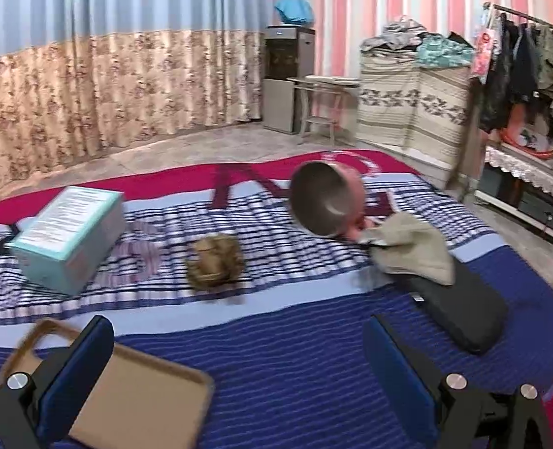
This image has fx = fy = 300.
Operator: Camera distance of the bed @ (285, 392)? Answer in a sentence.
Robot: The bed @ (285, 392) has a depth from the camera of 0.17m.
Operator: Find the real distance, not the image one, between the bed @ (285, 392) and pixel (52, 156). Answer in a sentence.
Robot: As the crow flies, the bed @ (285, 392) to pixel (52, 156) is 2.26m.
Operator: Depth comparison between pixel (477, 241) and pixel (52, 156): which is farther? Answer in a sentence.
Robot: Between pixel (477, 241) and pixel (52, 156), the one lying at greater depth is pixel (52, 156).
Operator: Next: pixel (0, 371) or pixel (205, 0), which is closer to the camera? Answer in a sentence.
Robot: Depth-wise, of pixel (0, 371) and pixel (205, 0), the nearer is pixel (0, 371).
Operator: What's the range from the camera to pixel (115, 95)? Answer in a sentence.
Robot: In camera coordinates, pixel (115, 95) has a depth of 1.90m.
